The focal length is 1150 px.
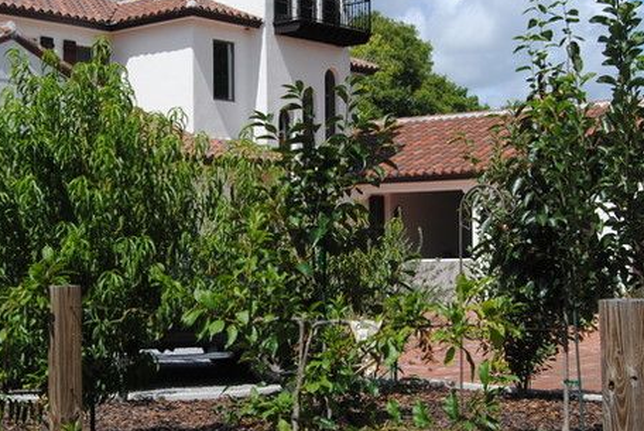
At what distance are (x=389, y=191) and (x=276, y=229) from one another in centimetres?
2605

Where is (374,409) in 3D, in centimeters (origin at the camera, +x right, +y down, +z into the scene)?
(19, 69, 420)

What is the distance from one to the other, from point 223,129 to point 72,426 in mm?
27131

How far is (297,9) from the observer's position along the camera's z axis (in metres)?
32.2

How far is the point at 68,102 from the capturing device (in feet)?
26.7

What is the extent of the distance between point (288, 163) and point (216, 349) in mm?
8805

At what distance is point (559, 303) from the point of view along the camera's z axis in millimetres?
9347

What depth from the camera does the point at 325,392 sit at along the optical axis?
154 inches

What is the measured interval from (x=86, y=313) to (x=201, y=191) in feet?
4.90

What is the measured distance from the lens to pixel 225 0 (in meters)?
32.2

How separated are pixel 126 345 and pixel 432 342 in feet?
15.3

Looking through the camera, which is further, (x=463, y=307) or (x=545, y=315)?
(x=545, y=315)

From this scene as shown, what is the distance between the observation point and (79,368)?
4404 millimetres

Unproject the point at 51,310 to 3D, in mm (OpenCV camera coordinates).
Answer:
(-1065, 374, 4490)

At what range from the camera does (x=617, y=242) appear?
6.23 metres

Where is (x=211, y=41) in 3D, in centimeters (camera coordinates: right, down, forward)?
(-295, -463, 3054)

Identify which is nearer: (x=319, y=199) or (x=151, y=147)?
(x=319, y=199)

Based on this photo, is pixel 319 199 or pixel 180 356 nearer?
pixel 319 199

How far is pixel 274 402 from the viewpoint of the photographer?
3.96 metres

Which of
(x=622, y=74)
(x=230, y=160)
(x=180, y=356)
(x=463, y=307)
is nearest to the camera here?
(x=463, y=307)

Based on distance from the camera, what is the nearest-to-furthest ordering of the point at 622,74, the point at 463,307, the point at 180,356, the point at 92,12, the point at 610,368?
the point at 610,368
the point at 463,307
the point at 622,74
the point at 180,356
the point at 92,12

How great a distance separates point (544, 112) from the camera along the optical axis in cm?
666

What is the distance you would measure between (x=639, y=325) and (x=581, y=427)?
6.07 meters
